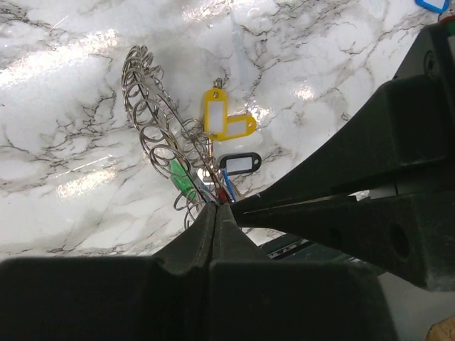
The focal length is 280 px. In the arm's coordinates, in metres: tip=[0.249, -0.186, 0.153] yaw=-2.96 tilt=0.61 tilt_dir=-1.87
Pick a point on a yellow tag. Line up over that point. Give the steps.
Yellow tag: pixel (215, 99)
Spot straight below the gripper: (179, 147)
Gap right in the picture ~ 0.036 m
Gap up in the picture ~ 0.046 m
Picture right, in the arm's axes = (cos(yaw), sin(yaw)) = (cos(-2.96), sin(-2.96)) = (-0.984, -0.181)
Picture up, in the arm's axes = (-sin(yaw), cos(yaw)) = (0.181, -0.984)
Move = gap right * picture right + gap up * picture up = 0.036 * (-0.984, -0.181) + 0.046 * (0.181, -0.984) = (-0.027, -0.052) m
Target = tip + move = (0.249, -0.186) + (-0.027, -0.052) = (0.222, -0.238) m
Distance to move = sqrt((-0.027)**2 + (-0.052)**2) = 0.059 m
Lined up already (within 0.02 m)? 0.059 >= 0.02, so no
